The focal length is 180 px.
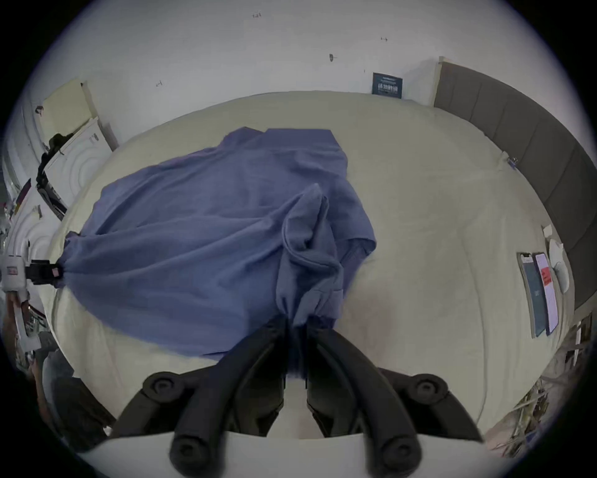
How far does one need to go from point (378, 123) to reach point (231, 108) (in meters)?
0.545

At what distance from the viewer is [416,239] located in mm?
169

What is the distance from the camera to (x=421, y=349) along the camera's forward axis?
114 millimetres

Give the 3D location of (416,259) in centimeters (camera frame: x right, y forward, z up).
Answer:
(12.3, 15.8, -2.1)

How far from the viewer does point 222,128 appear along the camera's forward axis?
37.5 centimetres

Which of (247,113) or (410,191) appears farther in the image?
(247,113)

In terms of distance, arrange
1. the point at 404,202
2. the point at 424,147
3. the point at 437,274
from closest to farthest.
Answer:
the point at 437,274, the point at 404,202, the point at 424,147

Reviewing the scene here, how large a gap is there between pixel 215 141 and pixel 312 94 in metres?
0.561

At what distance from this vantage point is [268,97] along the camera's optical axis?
62.5cm

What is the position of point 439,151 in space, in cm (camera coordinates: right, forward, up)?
(30.7, 27.4, 19.1)

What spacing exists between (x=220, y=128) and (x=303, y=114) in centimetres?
22.0

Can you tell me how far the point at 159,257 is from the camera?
0.170m

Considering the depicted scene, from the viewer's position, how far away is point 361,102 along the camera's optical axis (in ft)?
1.650

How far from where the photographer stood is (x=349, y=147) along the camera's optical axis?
10.63 inches

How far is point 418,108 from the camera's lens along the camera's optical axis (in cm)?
50.4

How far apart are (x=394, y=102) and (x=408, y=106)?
0.212ft

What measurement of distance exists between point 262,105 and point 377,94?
709 mm

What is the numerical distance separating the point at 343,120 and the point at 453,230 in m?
0.345

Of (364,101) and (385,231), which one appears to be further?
(364,101)

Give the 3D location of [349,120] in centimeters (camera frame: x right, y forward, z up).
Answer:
(12.3, 35.5, 28.6)

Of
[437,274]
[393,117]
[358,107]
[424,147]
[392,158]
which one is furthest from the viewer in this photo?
[358,107]

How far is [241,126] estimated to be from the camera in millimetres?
364

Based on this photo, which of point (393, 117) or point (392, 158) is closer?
point (392, 158)
